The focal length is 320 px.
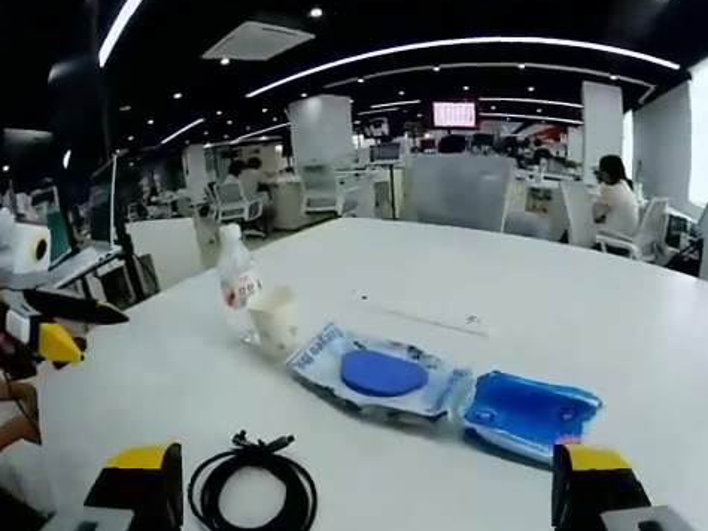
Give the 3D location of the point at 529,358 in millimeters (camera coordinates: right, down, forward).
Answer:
(247, 123, 380)

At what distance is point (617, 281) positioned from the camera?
591 millimetres

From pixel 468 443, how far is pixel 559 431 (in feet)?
0.320

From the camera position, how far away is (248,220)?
4022 millimetres

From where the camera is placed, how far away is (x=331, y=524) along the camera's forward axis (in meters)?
0.201

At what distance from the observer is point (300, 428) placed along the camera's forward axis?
0.309m

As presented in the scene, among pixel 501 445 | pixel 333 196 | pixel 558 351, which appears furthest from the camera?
pixel 333 196

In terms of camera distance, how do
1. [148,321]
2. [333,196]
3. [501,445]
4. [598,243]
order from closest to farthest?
1. [501,445]
2. [148,321]
3. [598,243]
4. [333,196]

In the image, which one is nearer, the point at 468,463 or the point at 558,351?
the point at 468,463

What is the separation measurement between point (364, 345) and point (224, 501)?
275mm

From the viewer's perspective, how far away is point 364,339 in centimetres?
44.6

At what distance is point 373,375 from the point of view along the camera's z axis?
35.9cm

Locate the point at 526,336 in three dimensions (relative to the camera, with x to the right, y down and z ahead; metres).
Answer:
(0.268, 0.103, 0.430)

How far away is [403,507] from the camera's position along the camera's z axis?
0.211 m

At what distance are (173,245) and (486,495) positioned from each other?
2.479 meters

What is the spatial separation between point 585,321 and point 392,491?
1.473 ft

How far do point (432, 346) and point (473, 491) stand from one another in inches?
9.14

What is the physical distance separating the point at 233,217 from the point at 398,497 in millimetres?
4303

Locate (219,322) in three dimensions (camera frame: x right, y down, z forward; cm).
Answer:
(-25.1, 10.2, 54.8)

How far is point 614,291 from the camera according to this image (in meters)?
0.540

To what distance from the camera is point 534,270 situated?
665 mm

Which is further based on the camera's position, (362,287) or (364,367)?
(362,287)

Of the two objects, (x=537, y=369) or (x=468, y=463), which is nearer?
(x=468, y=463)
